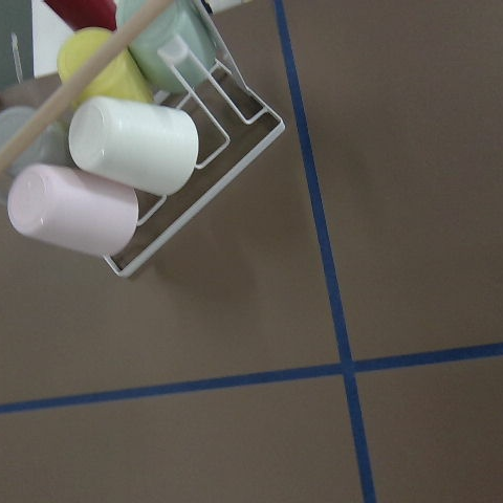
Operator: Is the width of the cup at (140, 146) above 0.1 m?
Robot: no
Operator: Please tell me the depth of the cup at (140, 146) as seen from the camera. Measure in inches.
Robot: 14.6 in
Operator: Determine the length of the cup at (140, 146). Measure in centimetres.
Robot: 10.1 cm
